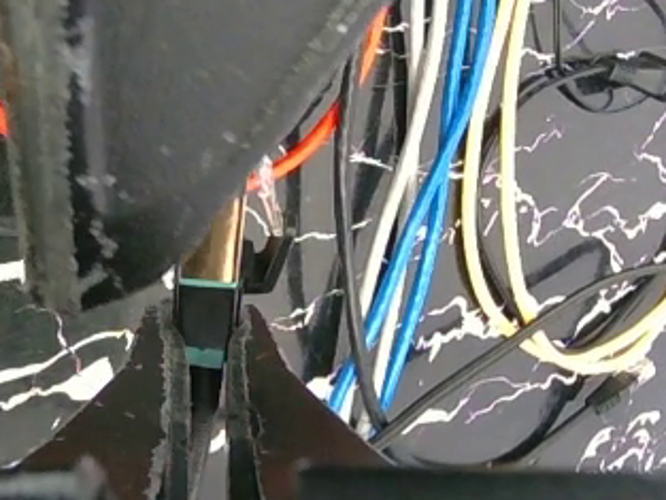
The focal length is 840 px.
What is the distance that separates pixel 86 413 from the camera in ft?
0.299

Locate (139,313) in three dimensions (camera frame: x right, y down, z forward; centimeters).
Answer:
(-7.0, 2.3, 29.5)

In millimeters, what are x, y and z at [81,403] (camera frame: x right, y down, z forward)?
(-88, 54, 287)

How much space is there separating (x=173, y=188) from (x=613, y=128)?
42.8 cm

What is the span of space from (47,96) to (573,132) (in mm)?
411

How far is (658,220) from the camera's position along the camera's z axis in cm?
51.3

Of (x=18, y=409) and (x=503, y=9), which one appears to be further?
(x=503, y=9)

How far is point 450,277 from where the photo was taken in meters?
0.402

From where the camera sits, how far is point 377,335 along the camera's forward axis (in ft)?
1.214

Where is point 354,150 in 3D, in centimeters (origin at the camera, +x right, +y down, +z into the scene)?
(0.8, -4.1, 34.6)

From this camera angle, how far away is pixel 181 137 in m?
0.069

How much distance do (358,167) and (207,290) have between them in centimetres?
24.0

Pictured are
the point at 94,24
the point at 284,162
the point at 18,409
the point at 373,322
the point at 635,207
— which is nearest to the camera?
the point at 94,24

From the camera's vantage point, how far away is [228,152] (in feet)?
0.242

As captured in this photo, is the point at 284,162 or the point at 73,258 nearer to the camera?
the point at 73,258

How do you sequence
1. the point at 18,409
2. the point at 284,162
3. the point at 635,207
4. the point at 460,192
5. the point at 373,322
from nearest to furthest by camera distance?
the point at 18,409
the point at 284,162
the point at 373,322
the point at 460,192
the point at 635,207

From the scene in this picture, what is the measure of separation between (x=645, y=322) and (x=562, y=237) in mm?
95

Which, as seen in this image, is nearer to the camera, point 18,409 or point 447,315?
point 18,409

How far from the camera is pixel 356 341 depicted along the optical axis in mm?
345

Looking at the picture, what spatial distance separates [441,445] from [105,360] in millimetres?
199

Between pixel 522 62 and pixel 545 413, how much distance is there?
195mm

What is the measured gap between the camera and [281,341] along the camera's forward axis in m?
0.343

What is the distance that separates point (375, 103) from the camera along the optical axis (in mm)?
347
